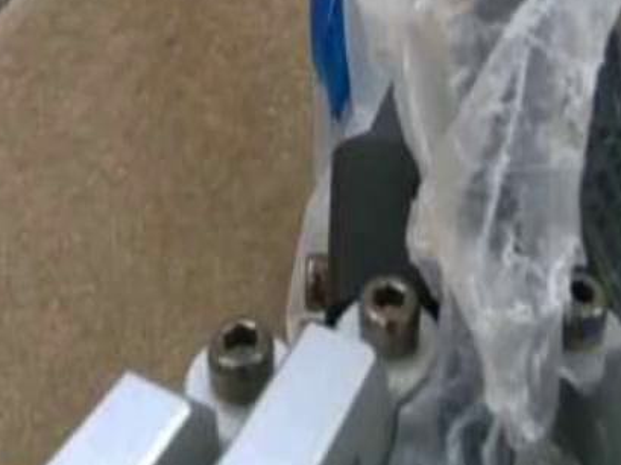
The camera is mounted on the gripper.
The surface at (x=46, y=406) and the surface at (x=243, y=28): which of them is farther from the lens? the surface at (x=243, y=28)
distance camera the surface at (x=208, y=228) 395 mm
Does the surface at (x=195, y=177) sit beyond the 780 mm mark from the camera? (Y/N) N
In terms of depth, which comes first from the camera: the surface at (x=392, y=198) or the surface at (x=184, y=316)? the surface at (x=392, y=198)
